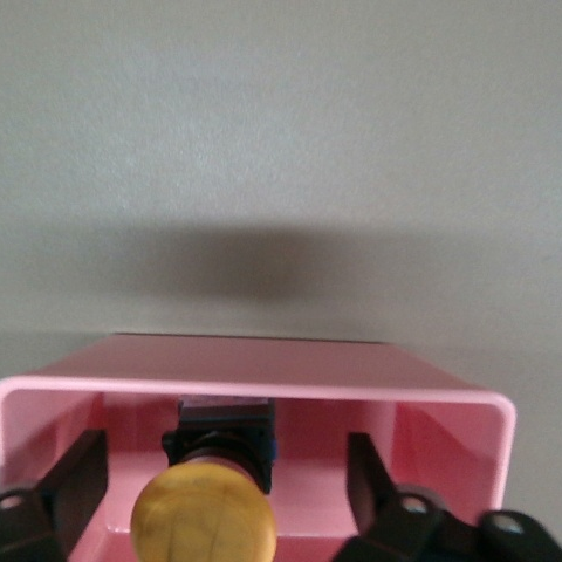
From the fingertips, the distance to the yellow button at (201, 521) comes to 4.9 cm.
